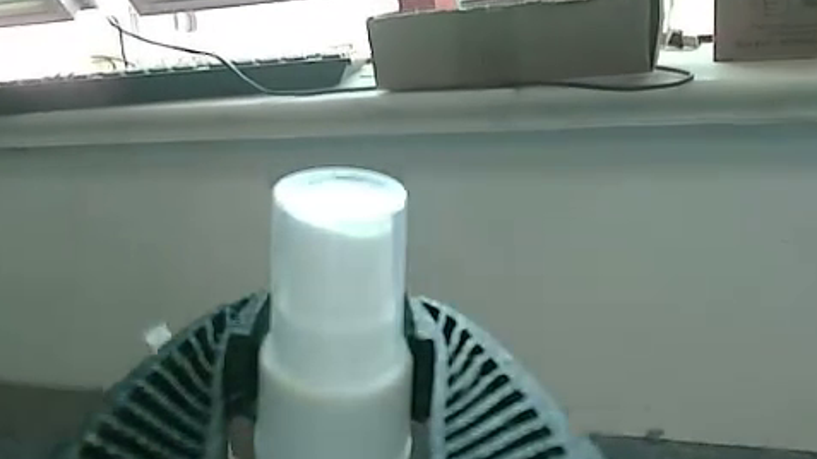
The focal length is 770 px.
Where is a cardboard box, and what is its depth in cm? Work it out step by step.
Location: (595, 29)
Edge pixels: (374, 62), (664, 20)
Size in the image = √((664 - 374)² + (62 - 20)²) = 293 px
Real size ≈ 17.6 cm
Depth = focal length × real size / size in the image = 770 × 17.6 / 293 = 46.3 cm
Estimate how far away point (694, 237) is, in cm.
50.5
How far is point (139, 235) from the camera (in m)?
0.653
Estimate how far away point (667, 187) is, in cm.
50.2
